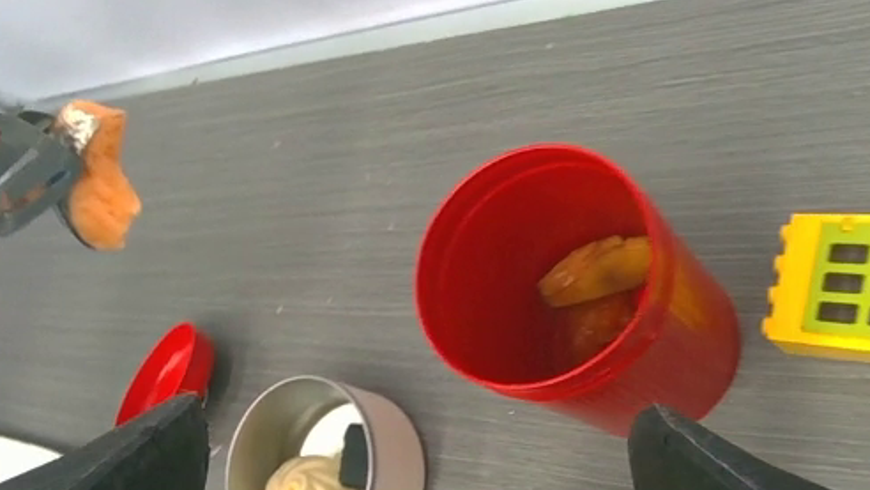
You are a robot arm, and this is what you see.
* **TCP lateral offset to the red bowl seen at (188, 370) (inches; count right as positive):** -7
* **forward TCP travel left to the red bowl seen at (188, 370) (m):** 0.25
